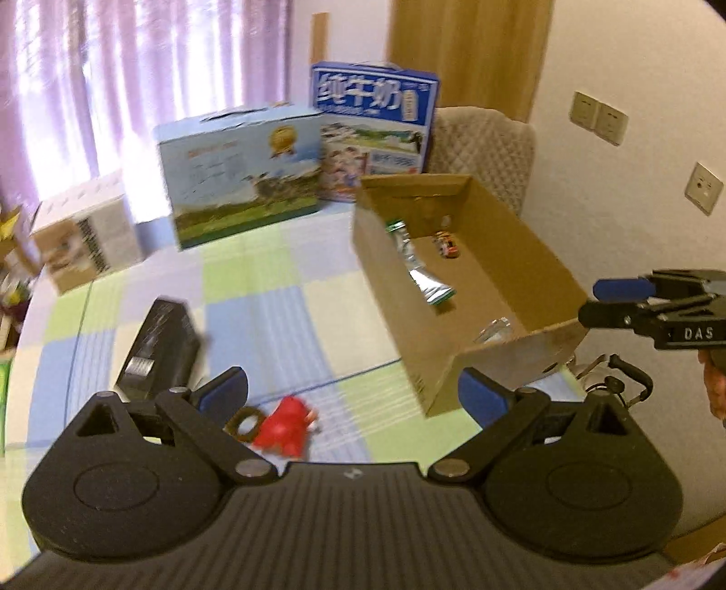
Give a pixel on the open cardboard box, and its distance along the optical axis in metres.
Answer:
[517, 253], 0.470 metres

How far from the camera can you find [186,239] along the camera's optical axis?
0.530 m

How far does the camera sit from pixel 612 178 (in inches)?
25.51

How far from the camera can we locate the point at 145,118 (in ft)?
3.514

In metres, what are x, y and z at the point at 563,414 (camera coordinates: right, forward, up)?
(0.061, 0.081, -0.037)

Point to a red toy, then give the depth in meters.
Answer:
[284, 427], 0.305 meters

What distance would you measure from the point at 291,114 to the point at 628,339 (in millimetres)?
966

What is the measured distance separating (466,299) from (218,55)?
1.297 m

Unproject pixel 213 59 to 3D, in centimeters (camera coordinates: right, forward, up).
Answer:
(-55.9, 104.4, 91.5)

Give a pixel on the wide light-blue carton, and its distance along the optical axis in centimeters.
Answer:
[240, 177], 51.5 centimeters

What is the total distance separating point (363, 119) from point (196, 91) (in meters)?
0.994

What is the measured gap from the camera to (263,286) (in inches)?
19.62

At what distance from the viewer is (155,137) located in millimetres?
419

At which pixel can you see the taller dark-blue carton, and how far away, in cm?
(376, 132), 57.7 cm

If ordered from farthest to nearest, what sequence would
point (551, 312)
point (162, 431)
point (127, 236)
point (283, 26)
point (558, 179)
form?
point (283, 26) > point (558, 179) > point (127, 236) > point (551, 312) > point (162, 431)

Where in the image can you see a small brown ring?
(245, 422)

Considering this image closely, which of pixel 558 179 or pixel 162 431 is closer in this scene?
pixel 162 431

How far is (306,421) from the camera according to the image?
0.327 m

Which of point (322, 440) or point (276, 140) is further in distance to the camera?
point (276, 140)

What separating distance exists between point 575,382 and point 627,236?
52.8cm

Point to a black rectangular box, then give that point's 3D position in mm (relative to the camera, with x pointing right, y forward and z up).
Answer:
[159,344], at (-204, 311, -58)

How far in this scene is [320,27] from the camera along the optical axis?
758 mm

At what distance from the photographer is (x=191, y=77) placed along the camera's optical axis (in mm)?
1063
